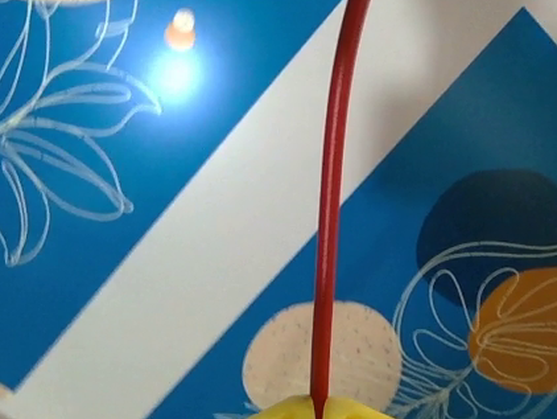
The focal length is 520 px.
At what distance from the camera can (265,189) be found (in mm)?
495

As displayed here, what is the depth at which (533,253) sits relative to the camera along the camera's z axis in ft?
1.701

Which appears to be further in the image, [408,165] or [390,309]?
[390,309]

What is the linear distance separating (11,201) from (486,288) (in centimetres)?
47.4

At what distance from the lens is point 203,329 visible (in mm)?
535

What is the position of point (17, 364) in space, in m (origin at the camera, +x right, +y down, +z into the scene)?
(-0.268, 0.159, 0.542)

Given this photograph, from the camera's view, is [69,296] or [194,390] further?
[194,390]

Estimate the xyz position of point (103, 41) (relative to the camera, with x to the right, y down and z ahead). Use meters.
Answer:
(-0.148, -0.142, 0.456)

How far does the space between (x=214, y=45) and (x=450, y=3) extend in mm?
210

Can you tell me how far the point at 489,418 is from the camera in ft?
1.877

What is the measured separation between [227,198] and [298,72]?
13.3cm

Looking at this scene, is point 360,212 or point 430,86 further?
point 360,212

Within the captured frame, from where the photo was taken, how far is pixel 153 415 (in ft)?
1.844

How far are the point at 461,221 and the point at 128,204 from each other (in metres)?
0.323

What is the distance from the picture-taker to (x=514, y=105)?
1.566ft

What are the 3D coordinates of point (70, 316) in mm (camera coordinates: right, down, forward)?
(-207, 107, 527)

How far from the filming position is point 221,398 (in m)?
0.558

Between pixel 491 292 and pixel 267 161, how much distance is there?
27.2 centimetres

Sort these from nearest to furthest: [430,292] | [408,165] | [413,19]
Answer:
1. [413,19]
2. [408,165]
3. [430,292]

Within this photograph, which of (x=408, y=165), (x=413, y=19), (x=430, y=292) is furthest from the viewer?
(x=430, y=292)

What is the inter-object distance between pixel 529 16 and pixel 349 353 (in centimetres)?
37.0

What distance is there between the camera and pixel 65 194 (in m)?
0.493

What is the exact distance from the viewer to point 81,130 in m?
0.477
